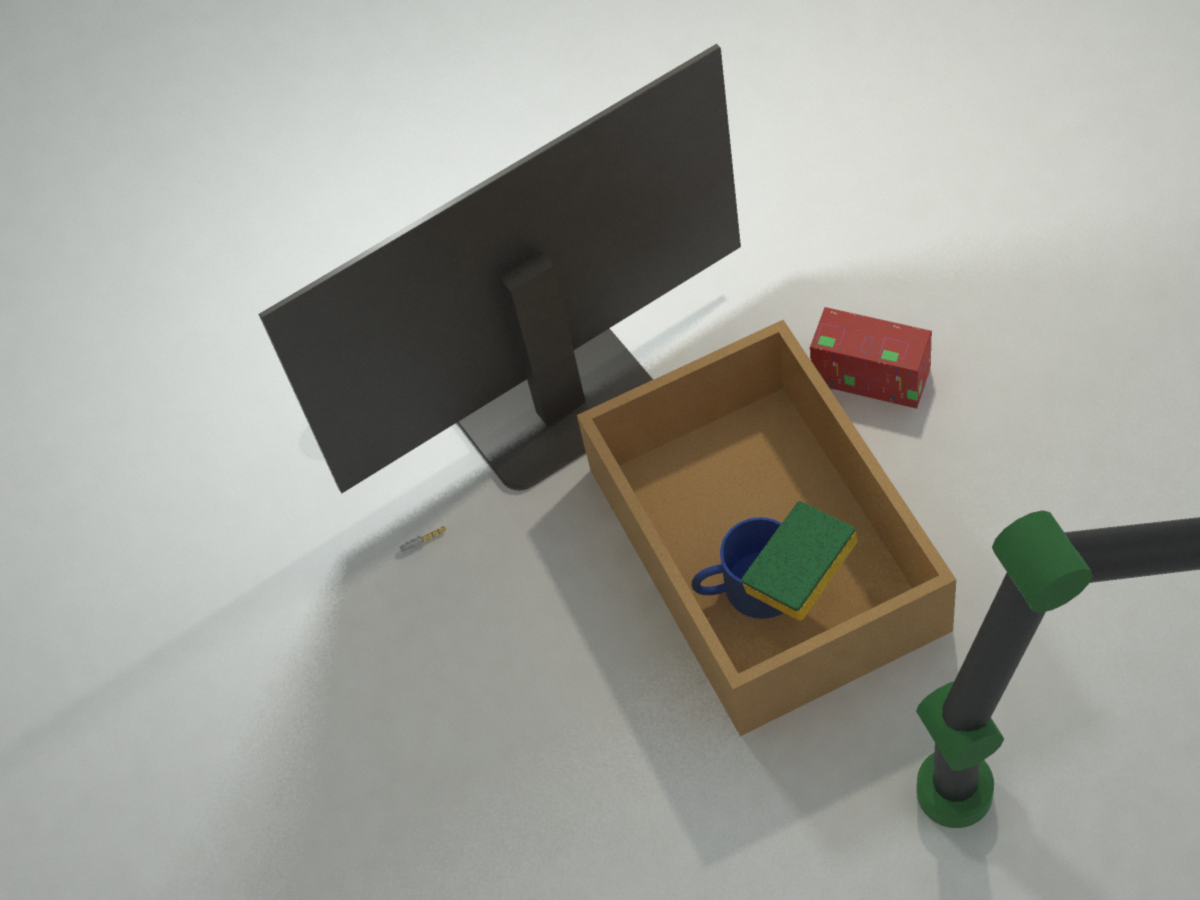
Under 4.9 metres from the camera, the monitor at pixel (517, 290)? Yes.
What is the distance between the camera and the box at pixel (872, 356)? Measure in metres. 2.27 metres.
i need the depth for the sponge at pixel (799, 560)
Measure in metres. 2.11 metres.
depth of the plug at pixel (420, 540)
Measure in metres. 2.30 metres.
